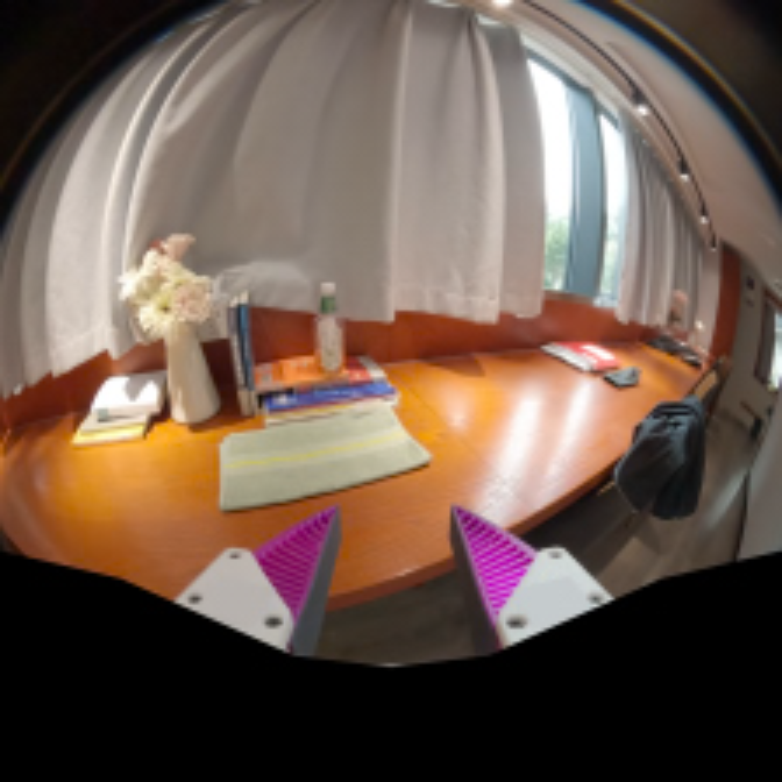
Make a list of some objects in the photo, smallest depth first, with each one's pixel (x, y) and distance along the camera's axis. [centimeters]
- white flower bouquet: [162, 294], 42.1 cm
- green striped placemat: [288, 462], 48.6 cm
- book: [235, 333], 52.8 cm
- book: [246, 336], 54.0 cm
- white flower vase: [193, 396], 55.1 cm
- book: [274, 403], 61.3 cm
- clear plastic bottle: [329, 329], 63.0 cm
- book: [294, 371], 69.1 cm
- black wallet: [623, 378], 86.1 cm
- book: [591, 357], 96.8 cm

